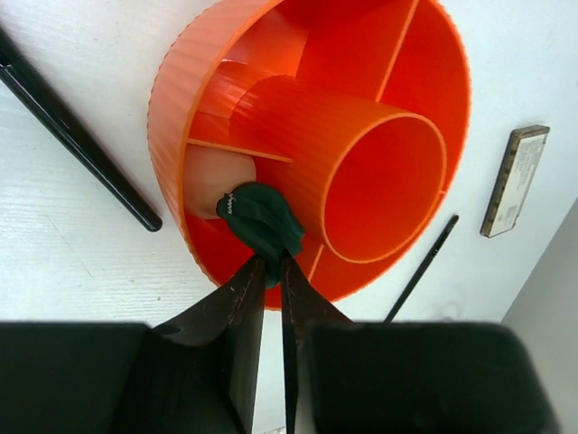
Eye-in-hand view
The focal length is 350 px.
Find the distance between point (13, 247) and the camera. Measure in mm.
About 187mm
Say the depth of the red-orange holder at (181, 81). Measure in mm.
About 125mm
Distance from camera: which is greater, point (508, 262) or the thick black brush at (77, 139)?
Point (508, 262)
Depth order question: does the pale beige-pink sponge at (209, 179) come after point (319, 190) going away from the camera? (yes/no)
Yes
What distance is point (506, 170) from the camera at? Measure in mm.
About 378mm
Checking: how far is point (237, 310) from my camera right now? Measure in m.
About 0.087m
